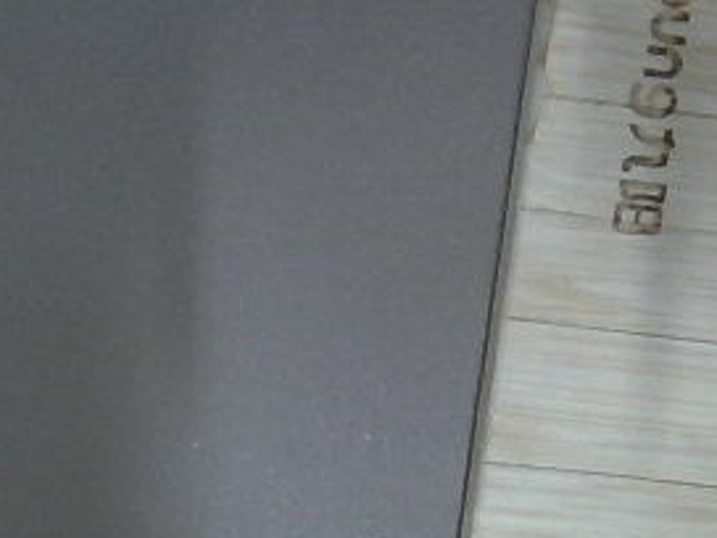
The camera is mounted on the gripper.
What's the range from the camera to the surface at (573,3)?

24.6 centimeters

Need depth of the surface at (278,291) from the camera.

26.7 centimeters

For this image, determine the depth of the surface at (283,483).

27.1 centimeters

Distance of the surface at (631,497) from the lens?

25.7 centimeters

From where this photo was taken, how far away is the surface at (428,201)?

26.6 centimeters

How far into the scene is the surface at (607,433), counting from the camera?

25.5 centimeters

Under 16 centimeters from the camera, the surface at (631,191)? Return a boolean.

False

